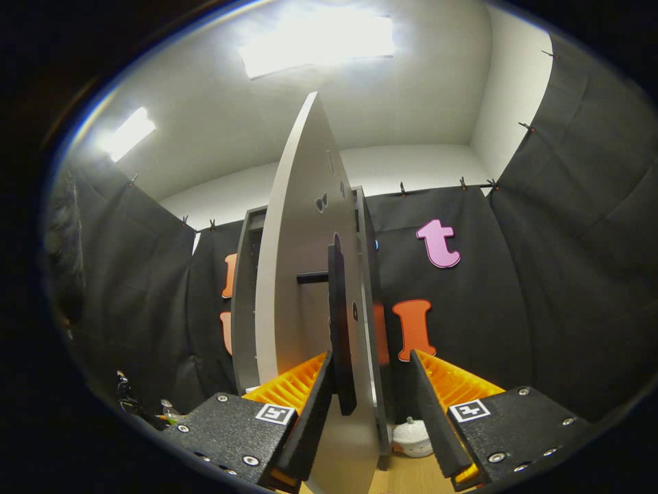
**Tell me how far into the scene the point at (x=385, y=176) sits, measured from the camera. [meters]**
around 2.033 m

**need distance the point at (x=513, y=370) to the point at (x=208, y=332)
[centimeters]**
around 158.4 cm

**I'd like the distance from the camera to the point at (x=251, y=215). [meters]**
around 0.883 m

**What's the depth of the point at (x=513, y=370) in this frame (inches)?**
around 21.1 in

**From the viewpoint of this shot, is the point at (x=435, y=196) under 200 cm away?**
yes

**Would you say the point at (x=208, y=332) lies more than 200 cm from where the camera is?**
no

